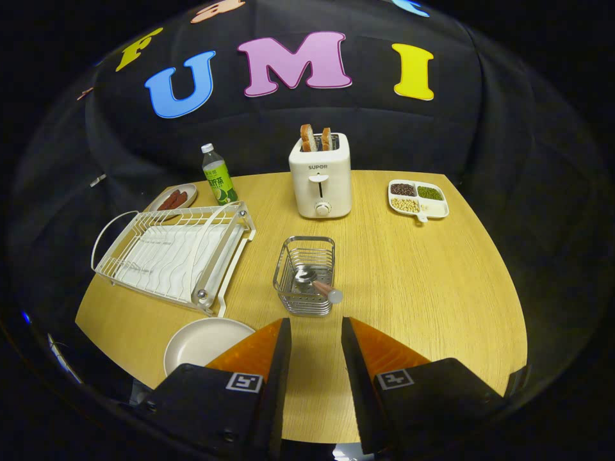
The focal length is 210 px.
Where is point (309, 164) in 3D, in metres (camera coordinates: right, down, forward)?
(0.003, -0.145, 0.381)

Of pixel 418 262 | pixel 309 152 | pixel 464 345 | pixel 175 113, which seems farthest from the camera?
pixel 175 113

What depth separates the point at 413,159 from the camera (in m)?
0.706

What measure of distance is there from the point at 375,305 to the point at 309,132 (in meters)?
0.426

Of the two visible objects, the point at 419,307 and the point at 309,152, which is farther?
the point at 309,152

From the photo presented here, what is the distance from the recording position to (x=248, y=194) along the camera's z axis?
61.3 cm

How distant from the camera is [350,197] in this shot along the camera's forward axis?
446mm

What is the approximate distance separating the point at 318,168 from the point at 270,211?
8.01 inches

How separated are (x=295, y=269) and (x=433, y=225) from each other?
0.329 meters

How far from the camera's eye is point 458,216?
1.403 feet

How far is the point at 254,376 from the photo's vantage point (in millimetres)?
64

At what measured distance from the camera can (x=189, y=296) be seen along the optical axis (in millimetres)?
244

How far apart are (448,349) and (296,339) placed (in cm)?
23.8

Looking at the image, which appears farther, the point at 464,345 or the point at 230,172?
the point at 230,172

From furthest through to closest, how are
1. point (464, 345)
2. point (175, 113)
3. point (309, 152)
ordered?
point (175, 113), point (309, 152), point (464, 345)

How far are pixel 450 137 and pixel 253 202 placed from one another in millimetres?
791

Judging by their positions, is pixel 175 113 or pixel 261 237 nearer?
pixel 261 237

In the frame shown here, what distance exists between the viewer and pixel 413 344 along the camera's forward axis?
9.14 inches

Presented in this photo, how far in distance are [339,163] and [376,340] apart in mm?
353

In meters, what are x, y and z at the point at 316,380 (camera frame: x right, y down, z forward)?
(0.009, 0.233, 0.215)

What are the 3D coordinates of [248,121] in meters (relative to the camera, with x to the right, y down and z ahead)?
(-0.207, -0.433, 0.612)

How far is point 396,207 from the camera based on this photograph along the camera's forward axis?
458 millimetres

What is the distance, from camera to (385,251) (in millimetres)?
382
